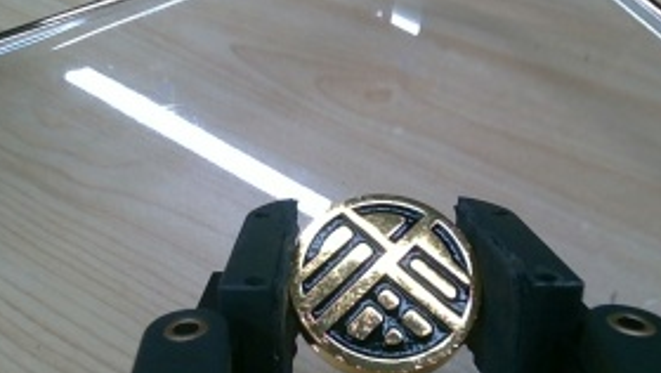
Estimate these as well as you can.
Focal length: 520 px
Query: From this vantage point, how far off is the round gold-and-black knob at [383, 284]? Roughly is fine.
Result: approx. 8 cm
Query: Depth reading at pixel [258, 24]? Roughly is fine.
Result: approx. 21 cm
Query: I want the depth gap: how far behind pixel [270, 286] is pixel [317, 211]? Roughly is fine.
Result: approx. 8 cm
Query: What's the distance from my viewpoint to pixel [652, 15]? Roughly is fine.
Result: approx. 20 cm
Query: Check: pixel [480, 147] nearer than 34 cm to camera? Return a boolean.
Result: true
Query: Tell me the distance from the camera to pixel [67, 105]. Roughly is fine.
Result: approx. 19 cm
Query: dist the round gold-and-black knob at [383, 284] to pixel [317, 211]? Roughly is fine.
Result: approx. 7 cm
